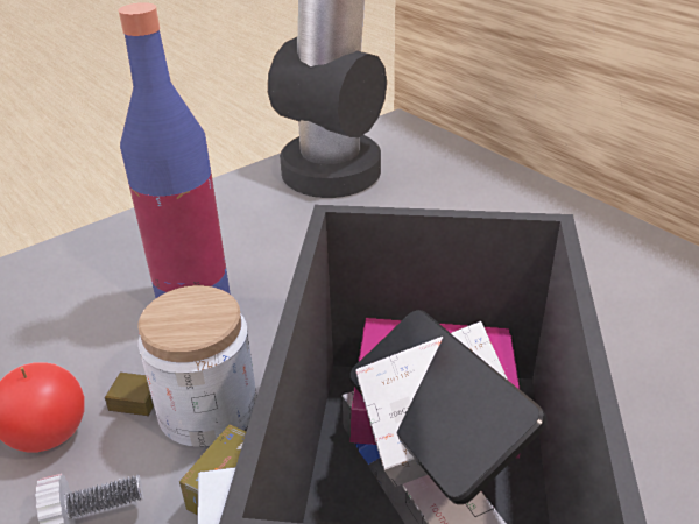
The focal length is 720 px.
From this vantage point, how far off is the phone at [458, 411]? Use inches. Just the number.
17.5
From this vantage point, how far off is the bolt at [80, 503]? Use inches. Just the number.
20.5
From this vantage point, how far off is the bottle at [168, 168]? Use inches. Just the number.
24.5
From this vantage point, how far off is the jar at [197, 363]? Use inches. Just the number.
21.4
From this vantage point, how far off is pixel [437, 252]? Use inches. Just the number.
22.9
